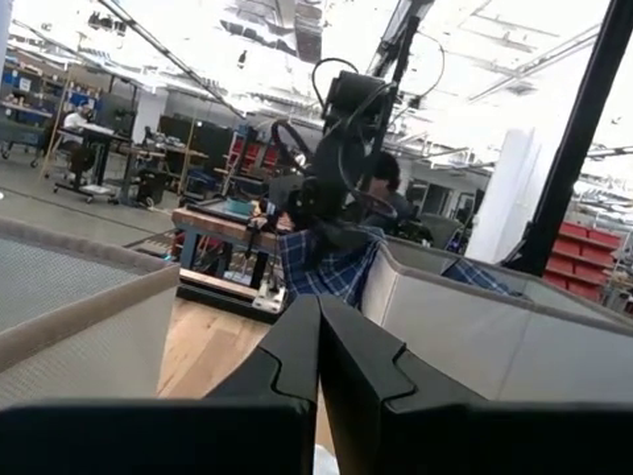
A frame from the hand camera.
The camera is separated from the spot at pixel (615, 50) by 0.706 m.
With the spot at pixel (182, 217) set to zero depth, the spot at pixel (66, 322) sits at -1.802 m.
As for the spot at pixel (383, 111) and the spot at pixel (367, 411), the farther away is the spot at pixel (383, 111).
